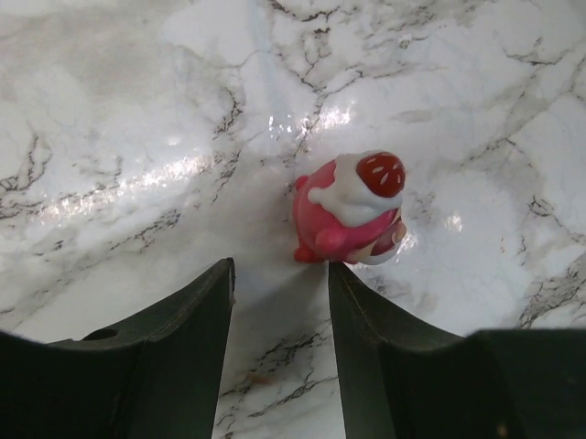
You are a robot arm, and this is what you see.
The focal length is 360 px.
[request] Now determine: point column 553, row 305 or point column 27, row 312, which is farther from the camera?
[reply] point column 553, row 305
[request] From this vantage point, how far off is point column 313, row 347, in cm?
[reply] approx. 16.2 centimeters
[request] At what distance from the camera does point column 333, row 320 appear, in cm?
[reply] approx. 13.4 centimeters
